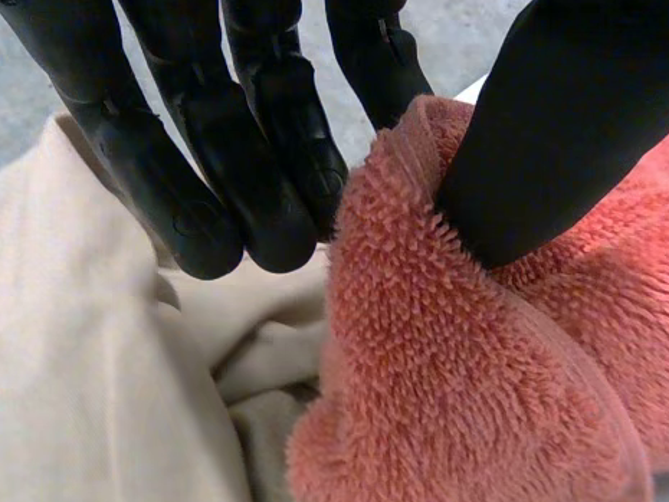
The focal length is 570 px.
1. Which sits in front relative to the camera, the point at (193, 308) or the point at (233, 435)?
the point at (233, 435)
2. Less than 81 mm between the lens and the point at (125, 443)?
nope
3. distance the point at (209, 426) and the point at (125, 443)
(in millimeters) A rough figure will do.
approximately 23 mm
4. how far apart the point at (262, 282) and the point at (193, 308)
(in millimeters) A rough figure will do.
approximately 27 mm
5. Which is nearer to the camera, would you say: the point at (209, 426) or the point at (193, 312)?
the point at (209, 426)
6. does the point at (262, 282) sit further than 400 mm away from the lens
nope
7. Tell me the distance from the camera to the point at (157, 429). (in millimeters) A rough figure will do.
approximately 154 mm
8. Work out how far the point at (233, 435) is from the point at (157, 429). (in millimeters) A rough figure will do.
approximately 21 mm
